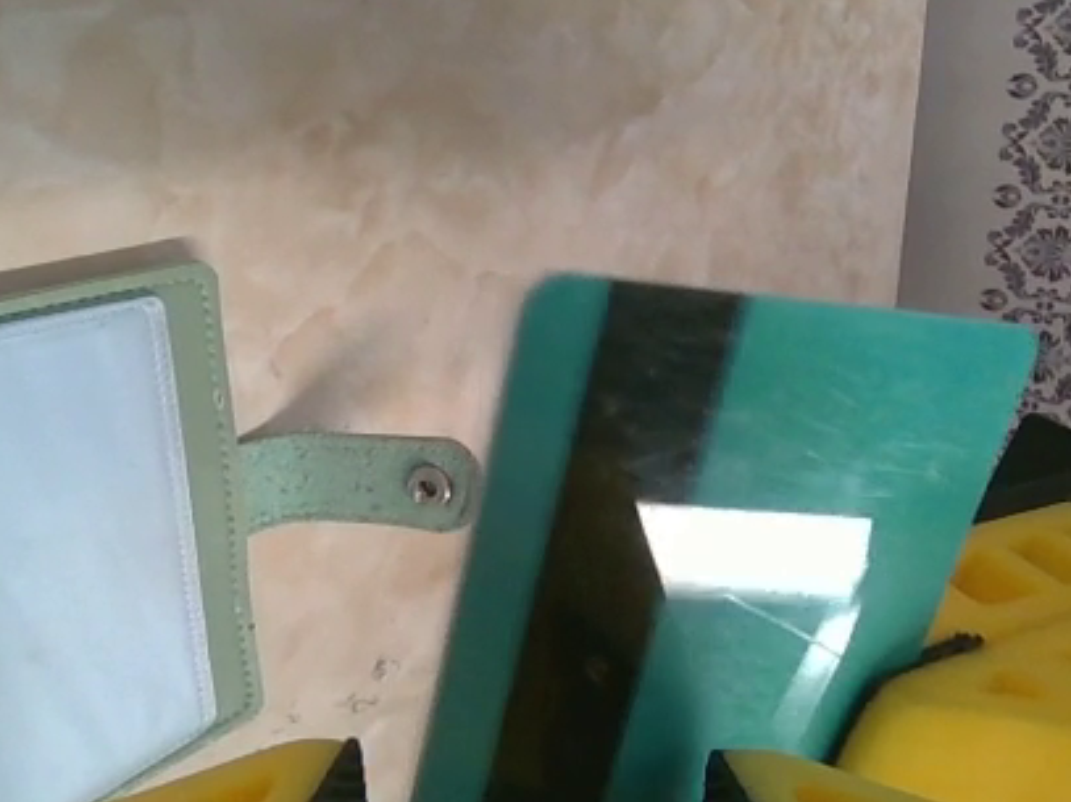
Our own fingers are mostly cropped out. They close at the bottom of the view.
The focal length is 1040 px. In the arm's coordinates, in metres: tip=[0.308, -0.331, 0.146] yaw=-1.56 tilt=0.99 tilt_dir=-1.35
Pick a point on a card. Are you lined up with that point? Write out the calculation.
Card: pixel (888, 435)
Spot straight below the gripper: (536, 793)
Gap right in the picture ≈ 0.020 m
Gap up in the picture ≈ 0.033 m
Picture right, in the arm's axes = (cos(yaw), sin(yaw)) = (cos(-1.56), sin(-1.56)) = (0.011, -1.000)
Picture up, in the arm's axes = (-sin(yaw), cos(yaw)) = (1.000, 0.011)
Move = gap right × picture right + gap up × picture up = 0.020 × (0.011, -1.000) + 0.033 × (1.000, 0.011) = (0.033, -0.020) m
New position = tip + move = (0.308, -0.331) + (0.033, -0.020) = (0.341, -0.351) m
Length of the move = √(0.033² + (-0.020)²) = 0.039 m
Lined up (within 0.02 m)? 0.039 ≥ 0.02, so no
